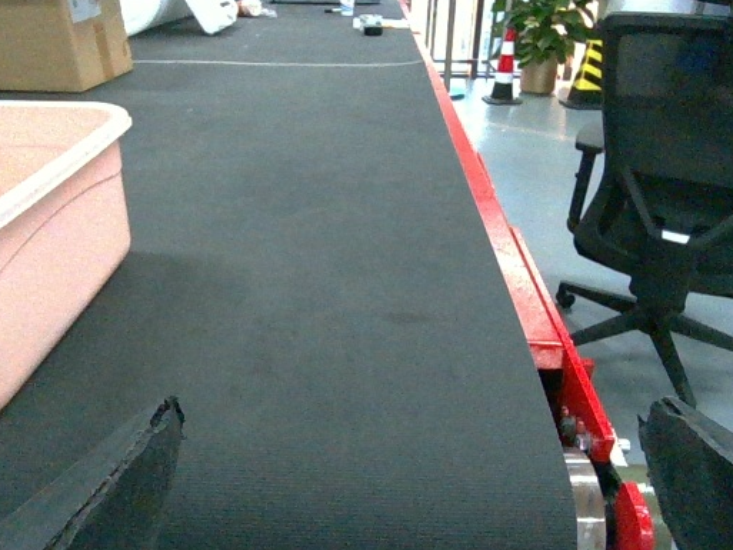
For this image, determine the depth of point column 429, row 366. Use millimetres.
448 millimetres

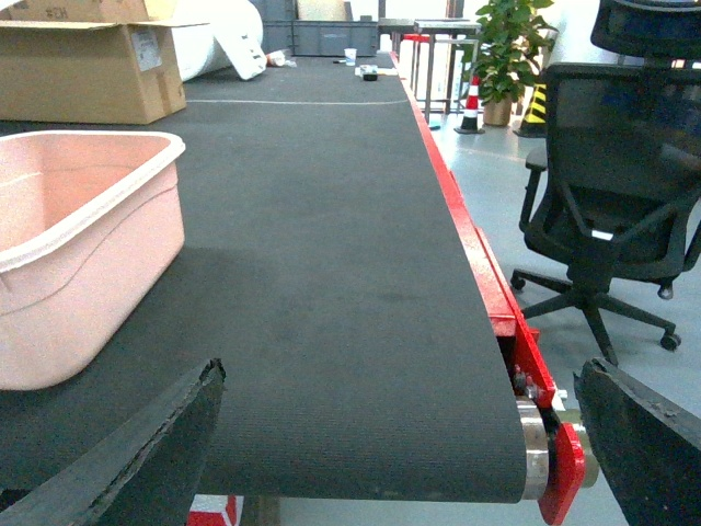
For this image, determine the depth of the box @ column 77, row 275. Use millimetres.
357 millimetres

